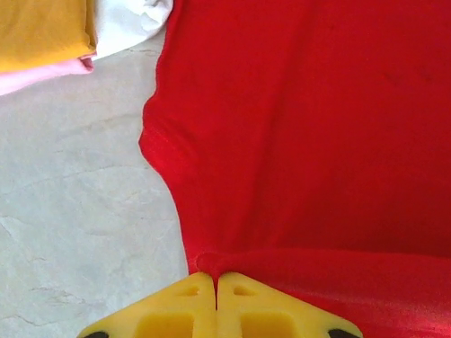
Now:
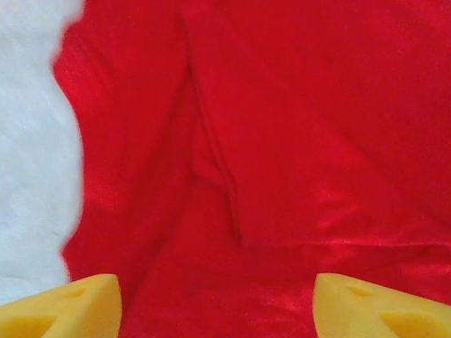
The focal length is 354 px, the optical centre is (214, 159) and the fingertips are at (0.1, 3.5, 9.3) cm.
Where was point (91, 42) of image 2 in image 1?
[168, 115]
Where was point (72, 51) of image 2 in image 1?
[153, 128]
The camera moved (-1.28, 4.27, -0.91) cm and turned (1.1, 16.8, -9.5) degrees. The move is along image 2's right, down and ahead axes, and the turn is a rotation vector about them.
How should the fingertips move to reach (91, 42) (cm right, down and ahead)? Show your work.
Match in image 1: (168, 115)
Lens distortion: small
Corrected for the turn = (168, 115) rotated by (-1.1, -16.8, 9.5) degrees = (64, 102)
Shift in y = 102 - 42 = 60 px
Pixels from centre = 102 - 159 = -57 px
Depth = (focal length · move down - pixels from centre · move ahead) / shift = (354 · 4.27 - (-57) · (-0.91)) / 60 = (1511.58 - 51.87) / 60 = 1459.71 / 60 = 24.3 cm
Right of the camera = (x - centre x) · depth / focal length = (91 - 214) · 24.3 / 354 = -8.4 cm
Down from the camera = (y - centre y) · depth / focal length = (42 - 159) · 24.3 / 354 = -8.0 cm
From the fingertips = (right, down, depth) - fingertips = (-8.4, -8.0, 24.3) - (0.1, 3.5, 9.3) = (-8.5, -11.5, 15.0) cm
If I closed now, would that point be between the fingertips? no
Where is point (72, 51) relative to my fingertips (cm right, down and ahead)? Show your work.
Match in image 1: (153, 128)
Lens distortion: small
Corrected for the turn = (153, 128) rotated by (-1.1, -16.8, 9.5) degrees = (44, 112)
Shift in y = 112 - 51 = 61 px
Pixels from centre = 112 - 159 = -47 px
Depth = (focal length · move down - pixels from centre · move ahead) / shift = (354 · 4.27 - (-47) · (-0.91)) / 61 = (1511.58 - 42.77) / 61 = 1468.81 / 61 = 24.1 cm
Right of the camera = (x - centre x) · depth / focal length = (72 - 214) · 24.1 / 354 = -9.7 cm
Down from the camera = (y - centre y) · depth / focal length = (51 - 159) · 24.1 / 354 = -7.4 cm
From the fingertips = (right, down, depth) - fingertips = (-9.7, -7.4, 24.1) - (0.1, 3.5, 9.3) = (-9.8, -10.9, 14.8) cm
If I closed now, would that point be between the fingertips? no
